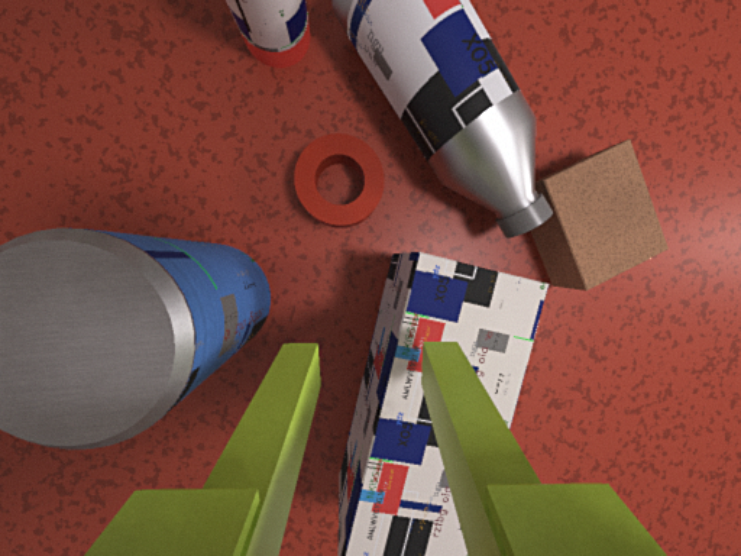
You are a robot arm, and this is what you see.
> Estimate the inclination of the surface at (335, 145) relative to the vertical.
90°
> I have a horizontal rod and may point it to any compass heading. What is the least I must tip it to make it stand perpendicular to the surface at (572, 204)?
90°
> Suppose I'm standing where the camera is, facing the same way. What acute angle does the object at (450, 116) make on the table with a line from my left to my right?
55°
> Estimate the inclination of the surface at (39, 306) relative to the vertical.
90°
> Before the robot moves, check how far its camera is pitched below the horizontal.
83°
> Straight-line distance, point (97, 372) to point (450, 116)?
18.4 cm
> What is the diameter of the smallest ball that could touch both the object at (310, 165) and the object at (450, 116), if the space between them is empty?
2.5 cm
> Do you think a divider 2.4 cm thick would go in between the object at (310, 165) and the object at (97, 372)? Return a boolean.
True
